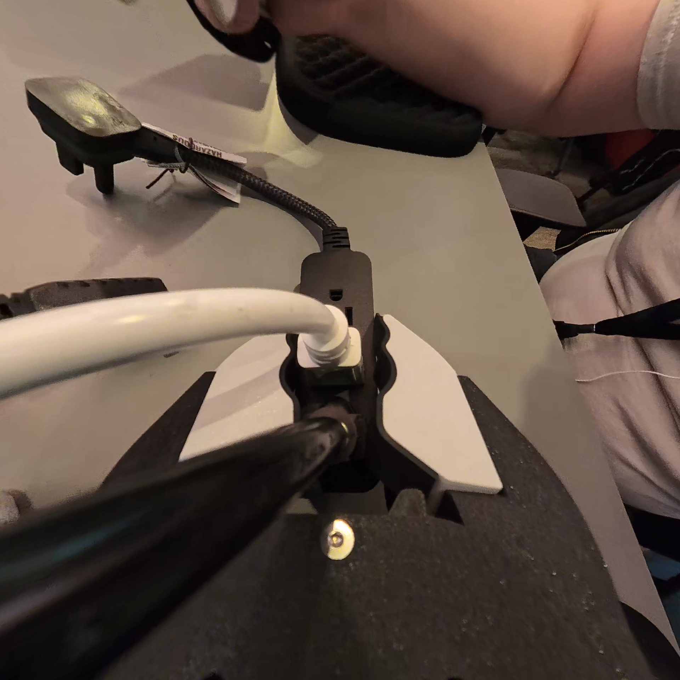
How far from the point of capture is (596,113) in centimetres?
25.5

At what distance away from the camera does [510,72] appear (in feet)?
0.767

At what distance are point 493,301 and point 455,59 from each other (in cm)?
19.5

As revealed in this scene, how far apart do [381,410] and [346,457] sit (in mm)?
16

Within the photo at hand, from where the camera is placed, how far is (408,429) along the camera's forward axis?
7.4 cm

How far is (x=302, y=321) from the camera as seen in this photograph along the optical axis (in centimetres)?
6.0

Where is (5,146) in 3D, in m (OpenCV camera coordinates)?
(-0.187, -0.108, 0.159)

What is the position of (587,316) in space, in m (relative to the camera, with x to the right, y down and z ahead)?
(0.255, -0.024, 0.295)

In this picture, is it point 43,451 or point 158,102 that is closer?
point 43,451

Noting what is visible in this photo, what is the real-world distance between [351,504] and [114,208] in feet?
0.680

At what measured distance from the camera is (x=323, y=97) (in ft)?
0.693

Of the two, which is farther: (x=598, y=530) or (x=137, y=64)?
(x=137, y=64)

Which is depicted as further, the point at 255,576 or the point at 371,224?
the point at 371,224

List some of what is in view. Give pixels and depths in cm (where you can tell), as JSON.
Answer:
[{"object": "flat black plug", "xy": [81, 114], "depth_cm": 13.0}, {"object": "black power strip", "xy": [336, 279], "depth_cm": 13.5}, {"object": "black cord", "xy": [184, 497]}, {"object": "white plug", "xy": [331, 349], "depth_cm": 8.4}]

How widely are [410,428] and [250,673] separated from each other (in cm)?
5.2

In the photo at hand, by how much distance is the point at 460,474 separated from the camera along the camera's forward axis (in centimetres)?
6.4

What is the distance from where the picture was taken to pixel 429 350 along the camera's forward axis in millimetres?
105

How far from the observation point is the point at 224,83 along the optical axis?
21.9 cm
